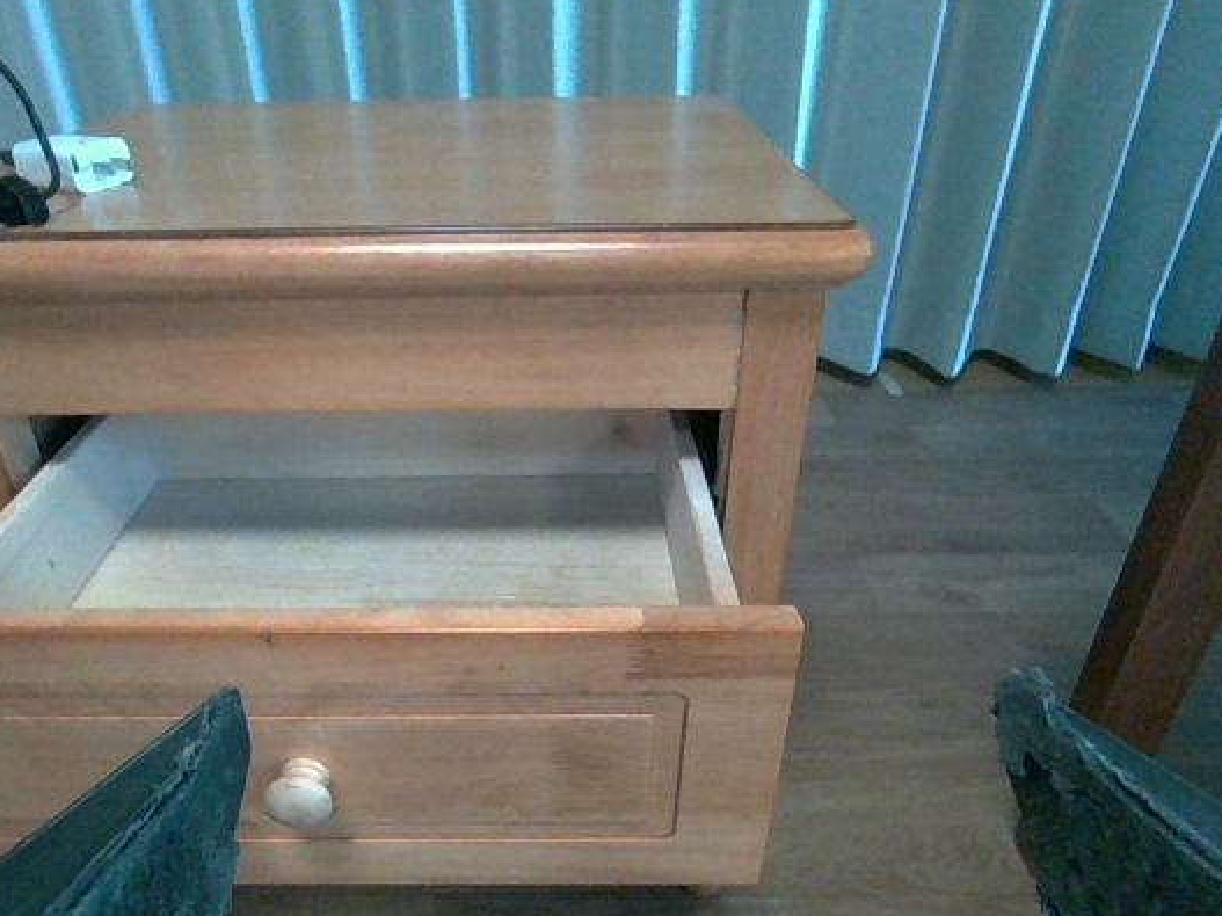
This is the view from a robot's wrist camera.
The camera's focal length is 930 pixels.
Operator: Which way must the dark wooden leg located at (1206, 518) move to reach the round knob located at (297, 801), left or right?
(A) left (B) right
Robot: (A) left
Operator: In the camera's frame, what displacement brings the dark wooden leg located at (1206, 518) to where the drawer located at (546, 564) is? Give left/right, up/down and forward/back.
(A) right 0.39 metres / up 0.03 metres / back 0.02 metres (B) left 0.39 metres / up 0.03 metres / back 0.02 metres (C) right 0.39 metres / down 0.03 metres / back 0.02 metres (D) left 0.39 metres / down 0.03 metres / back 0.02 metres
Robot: (D) left 0.39 metres / down 0.03 metres / back 0.02 metres
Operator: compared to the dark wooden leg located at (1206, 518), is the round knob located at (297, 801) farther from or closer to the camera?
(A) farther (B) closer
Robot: (B) closer
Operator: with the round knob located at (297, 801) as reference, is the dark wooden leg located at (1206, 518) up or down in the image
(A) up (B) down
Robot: (A) up
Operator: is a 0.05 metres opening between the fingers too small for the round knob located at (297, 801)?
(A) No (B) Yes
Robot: (A) No
